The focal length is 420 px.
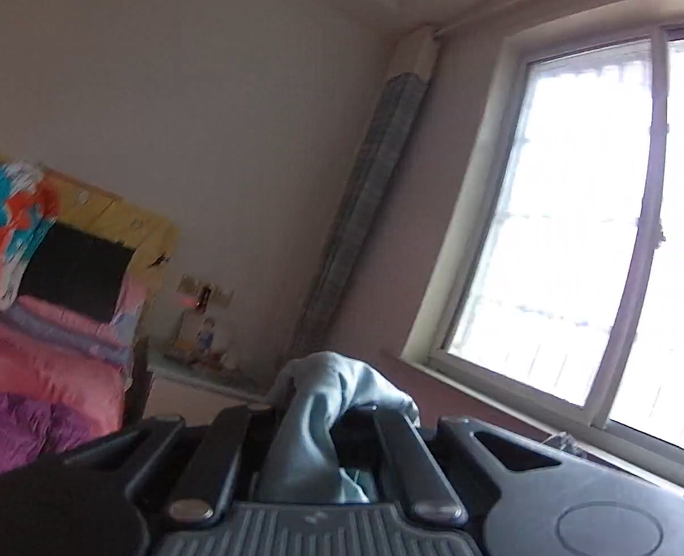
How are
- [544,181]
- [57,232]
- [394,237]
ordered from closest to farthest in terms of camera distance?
[57,232] → [544,181] → [394,237]

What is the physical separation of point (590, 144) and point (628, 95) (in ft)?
0.872

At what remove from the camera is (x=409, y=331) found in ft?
4.852

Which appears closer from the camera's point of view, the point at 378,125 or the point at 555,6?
the point at 555,6

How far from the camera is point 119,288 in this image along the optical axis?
1.341 meters

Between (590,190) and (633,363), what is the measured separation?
2.061 ft

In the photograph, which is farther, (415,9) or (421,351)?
(415,9)

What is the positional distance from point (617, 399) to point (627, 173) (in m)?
0.757

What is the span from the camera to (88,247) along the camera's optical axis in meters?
1.309

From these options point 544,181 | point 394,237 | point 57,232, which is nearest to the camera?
point 57,232

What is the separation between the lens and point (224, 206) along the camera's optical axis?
71.43 inches

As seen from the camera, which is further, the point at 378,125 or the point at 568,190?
the point at 378,125

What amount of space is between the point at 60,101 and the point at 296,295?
144.9 cm

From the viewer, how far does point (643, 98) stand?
114.2cm

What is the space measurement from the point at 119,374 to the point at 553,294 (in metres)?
1.507

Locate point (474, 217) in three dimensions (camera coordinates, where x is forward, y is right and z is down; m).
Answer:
(1.610, 0.528, -0.240)

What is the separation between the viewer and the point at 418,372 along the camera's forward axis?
1.366 m

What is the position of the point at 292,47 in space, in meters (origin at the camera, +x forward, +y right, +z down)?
(1.861, -0.233, -1.147)

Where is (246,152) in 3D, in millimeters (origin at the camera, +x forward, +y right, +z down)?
(1831, -429, -577)

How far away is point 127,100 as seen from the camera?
1.567 metres

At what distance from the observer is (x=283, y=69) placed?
6.086ft

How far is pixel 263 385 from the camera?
1.721 metres

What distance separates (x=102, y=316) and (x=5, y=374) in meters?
0.483
